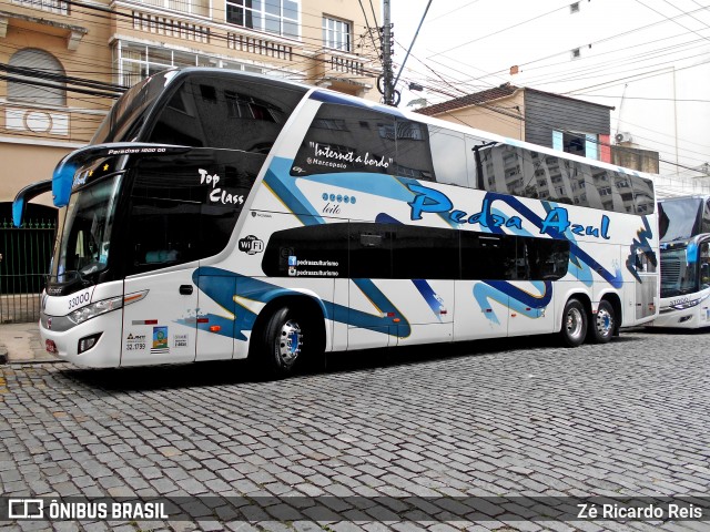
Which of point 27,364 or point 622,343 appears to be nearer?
point 27,364

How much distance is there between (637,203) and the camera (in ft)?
49.2

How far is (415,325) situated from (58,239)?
18.1 feet

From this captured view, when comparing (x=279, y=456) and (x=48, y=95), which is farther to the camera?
(x=48, y=95)

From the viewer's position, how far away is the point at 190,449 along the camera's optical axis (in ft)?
16.2

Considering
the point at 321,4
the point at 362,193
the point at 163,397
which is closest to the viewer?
the point at 163,397

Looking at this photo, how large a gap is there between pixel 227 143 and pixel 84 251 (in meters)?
2.25

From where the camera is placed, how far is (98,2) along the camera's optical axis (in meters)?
17.6

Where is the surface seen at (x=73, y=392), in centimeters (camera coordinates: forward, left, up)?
(729, 341, -154)

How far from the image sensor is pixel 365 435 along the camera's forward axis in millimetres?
5449

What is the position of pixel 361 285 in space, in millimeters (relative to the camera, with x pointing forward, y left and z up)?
(9203, -93, -297)

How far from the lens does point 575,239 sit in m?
13.2

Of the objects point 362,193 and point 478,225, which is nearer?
point 362,193

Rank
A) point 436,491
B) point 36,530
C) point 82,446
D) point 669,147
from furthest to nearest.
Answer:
point 669,147 > point 82,446 > point 436,491 > point 36,530

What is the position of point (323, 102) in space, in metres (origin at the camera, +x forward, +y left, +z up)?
(8.89, 0.47, 2.42)

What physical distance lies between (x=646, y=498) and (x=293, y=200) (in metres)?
5.76

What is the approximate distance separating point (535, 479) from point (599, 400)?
10.4 ft

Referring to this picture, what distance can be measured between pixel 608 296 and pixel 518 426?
31.3 ft

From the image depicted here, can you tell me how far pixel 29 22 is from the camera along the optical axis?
1605 cm

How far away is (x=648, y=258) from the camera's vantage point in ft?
50.3

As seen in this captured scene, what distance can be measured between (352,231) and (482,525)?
19.6 feet

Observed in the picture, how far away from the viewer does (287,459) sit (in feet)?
15.5

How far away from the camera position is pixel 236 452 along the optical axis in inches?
191
